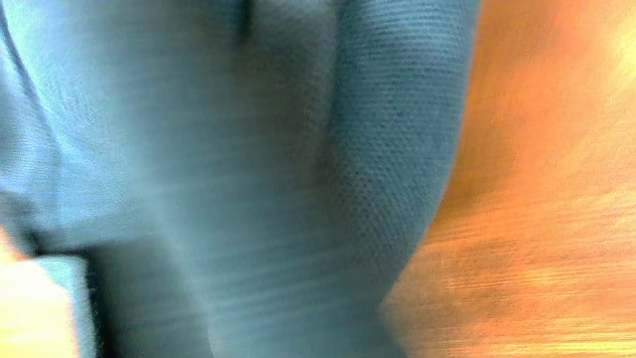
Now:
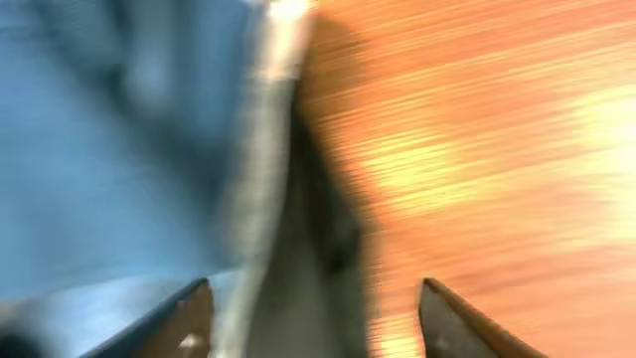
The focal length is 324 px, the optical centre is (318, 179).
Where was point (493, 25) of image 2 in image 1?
out of view
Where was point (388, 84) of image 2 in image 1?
out of view
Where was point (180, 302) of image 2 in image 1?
on the gripper
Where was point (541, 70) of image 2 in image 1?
out of view
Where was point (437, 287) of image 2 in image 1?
on the gripper
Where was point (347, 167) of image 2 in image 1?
out of view
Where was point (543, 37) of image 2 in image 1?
out of view
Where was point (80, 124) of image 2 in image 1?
out of view
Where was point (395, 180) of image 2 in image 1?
out of view
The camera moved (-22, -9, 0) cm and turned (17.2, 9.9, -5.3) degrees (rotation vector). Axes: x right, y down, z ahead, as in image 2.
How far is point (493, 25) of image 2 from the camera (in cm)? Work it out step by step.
Match in image 1: out of view, so can't triangulate
Depth by eye: about 19.4 cm
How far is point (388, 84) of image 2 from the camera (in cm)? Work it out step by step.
Match in image 1: out of view, so can't triangulate
Depth by eye: about 20.0 cm
